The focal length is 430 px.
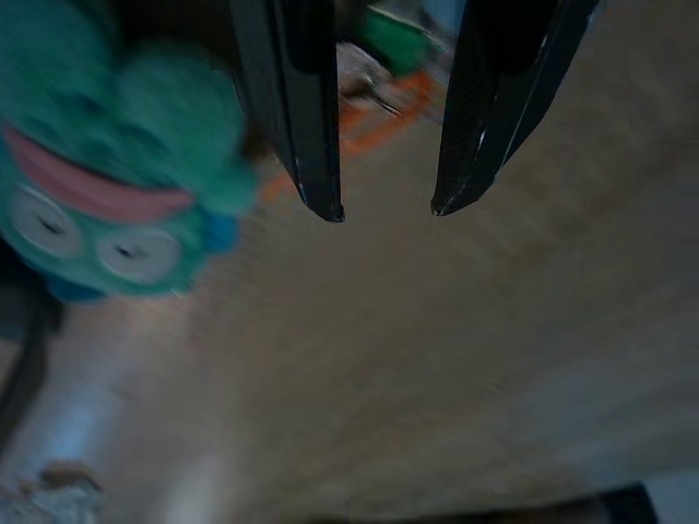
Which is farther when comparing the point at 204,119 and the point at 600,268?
the point at 600,268

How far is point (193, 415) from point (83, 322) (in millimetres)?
116

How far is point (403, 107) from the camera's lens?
0.14 metres

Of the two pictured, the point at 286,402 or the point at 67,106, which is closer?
the point at 67,106

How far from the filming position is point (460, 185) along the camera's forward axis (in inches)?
3.54

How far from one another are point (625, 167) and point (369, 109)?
0.313ft

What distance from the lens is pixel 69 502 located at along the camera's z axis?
1.603ft

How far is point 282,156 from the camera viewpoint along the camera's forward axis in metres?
0.08

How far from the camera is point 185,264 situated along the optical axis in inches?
6.12

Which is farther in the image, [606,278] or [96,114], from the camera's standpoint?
[606,278]

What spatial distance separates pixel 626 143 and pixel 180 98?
0.14 metres

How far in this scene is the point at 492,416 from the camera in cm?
31.3

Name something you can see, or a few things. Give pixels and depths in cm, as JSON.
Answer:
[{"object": "orange strap", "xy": [376, 137], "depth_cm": 14.7}]

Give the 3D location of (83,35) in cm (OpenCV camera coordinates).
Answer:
(-6.3, -5.5, 10.4)

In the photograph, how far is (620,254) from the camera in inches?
7.44

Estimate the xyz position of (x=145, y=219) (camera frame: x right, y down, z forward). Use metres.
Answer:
(-0.062, -0.015, 0.134)

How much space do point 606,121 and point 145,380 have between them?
0.28 meters

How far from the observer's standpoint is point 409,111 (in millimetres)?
140
